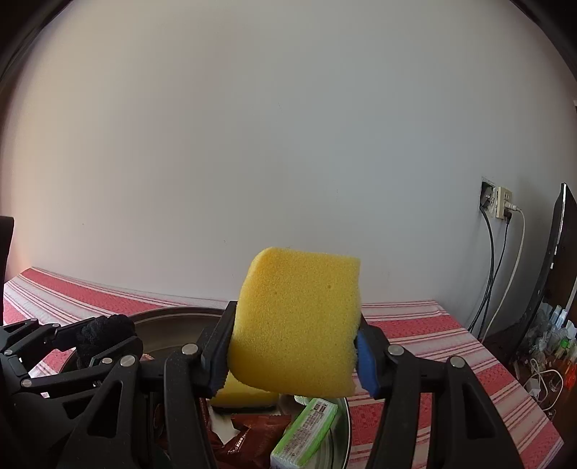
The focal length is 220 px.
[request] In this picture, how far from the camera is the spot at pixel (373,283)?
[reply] 42.7 centimeters
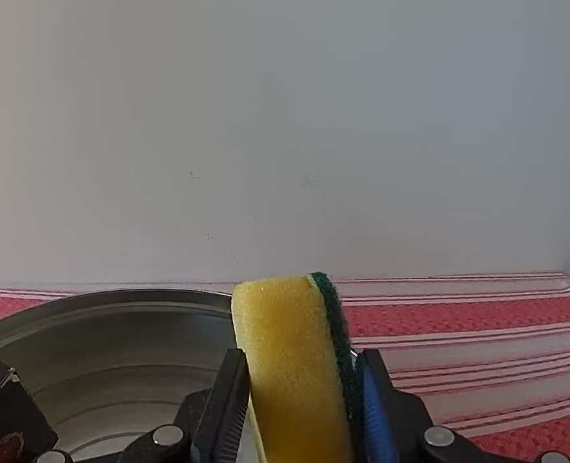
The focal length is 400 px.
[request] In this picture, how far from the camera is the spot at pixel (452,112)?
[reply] 37.4 centimeters
